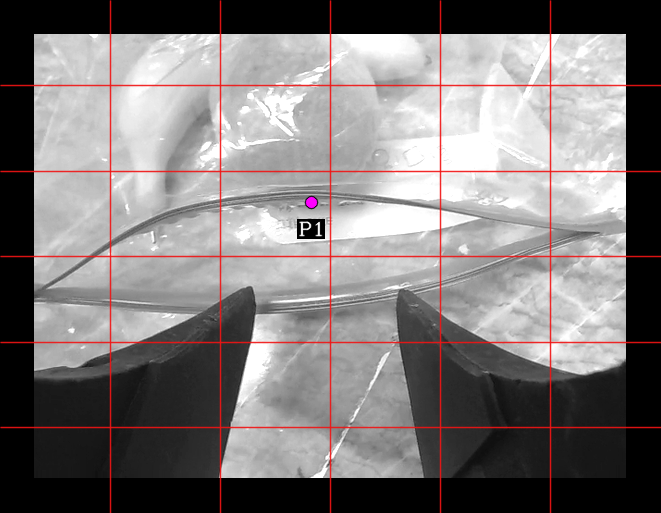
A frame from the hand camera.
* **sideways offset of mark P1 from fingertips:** Left 8 mm.
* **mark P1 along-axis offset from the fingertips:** 59 mm.
